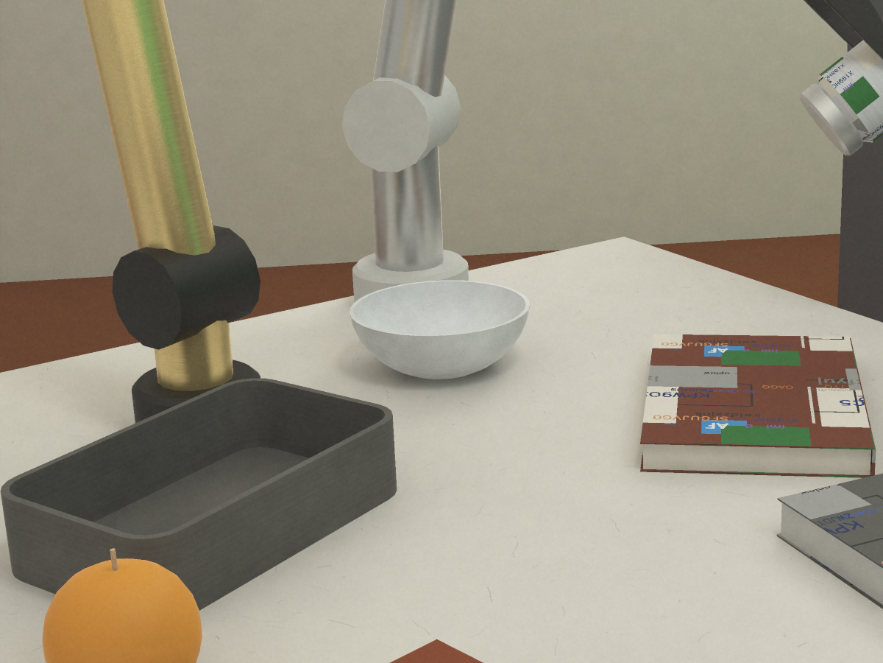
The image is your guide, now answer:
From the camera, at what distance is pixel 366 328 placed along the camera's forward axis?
44.07 inches

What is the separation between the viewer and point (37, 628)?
82.2 centimetres

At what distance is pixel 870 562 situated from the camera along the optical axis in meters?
0.808

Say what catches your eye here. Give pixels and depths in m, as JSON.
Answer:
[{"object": "tray", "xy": [200, 476], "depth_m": 0.990}, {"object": "book", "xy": [756, 407], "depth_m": 1.014}]

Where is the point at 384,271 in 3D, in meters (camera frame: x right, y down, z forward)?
(-0.046, -0.048, 1.283)

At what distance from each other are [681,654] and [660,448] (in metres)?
0.218

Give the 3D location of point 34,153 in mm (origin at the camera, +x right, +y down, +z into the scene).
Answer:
(-994, -434, 3897)

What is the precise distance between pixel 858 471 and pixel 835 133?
28.1cm

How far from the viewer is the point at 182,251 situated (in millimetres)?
1017

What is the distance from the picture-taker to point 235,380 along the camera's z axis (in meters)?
1.058

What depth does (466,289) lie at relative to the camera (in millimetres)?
1212

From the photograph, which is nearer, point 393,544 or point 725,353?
point 393,544

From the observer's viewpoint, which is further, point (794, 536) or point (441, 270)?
point (441, 270)

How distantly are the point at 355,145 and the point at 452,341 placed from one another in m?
0.226

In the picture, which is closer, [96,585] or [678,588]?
[96,585]

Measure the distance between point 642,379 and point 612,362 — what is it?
0.041 meters

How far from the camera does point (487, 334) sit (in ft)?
3.622

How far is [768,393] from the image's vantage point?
3.402 feet
